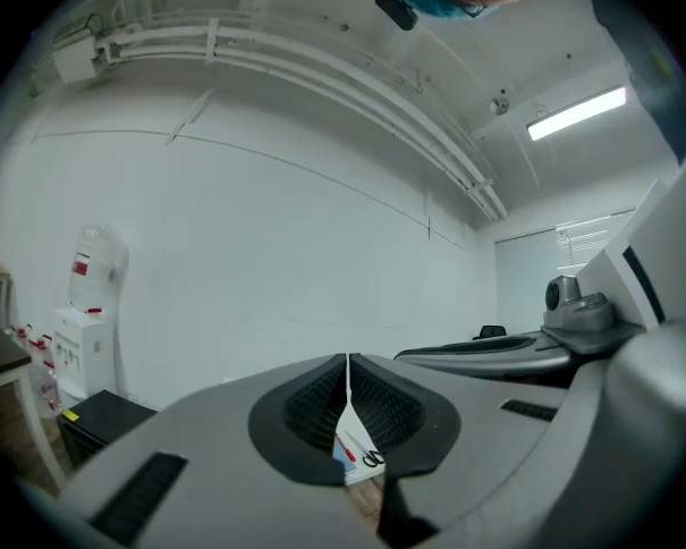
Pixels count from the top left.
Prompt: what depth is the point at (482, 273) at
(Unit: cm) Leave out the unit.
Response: 223.1

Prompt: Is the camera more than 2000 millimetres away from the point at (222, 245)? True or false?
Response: False

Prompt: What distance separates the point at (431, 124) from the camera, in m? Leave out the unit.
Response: 1.064

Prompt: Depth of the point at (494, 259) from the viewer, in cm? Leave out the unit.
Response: 208.3

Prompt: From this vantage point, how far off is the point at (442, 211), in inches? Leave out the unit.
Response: 77.2

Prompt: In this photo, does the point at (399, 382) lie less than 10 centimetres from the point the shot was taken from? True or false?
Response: True

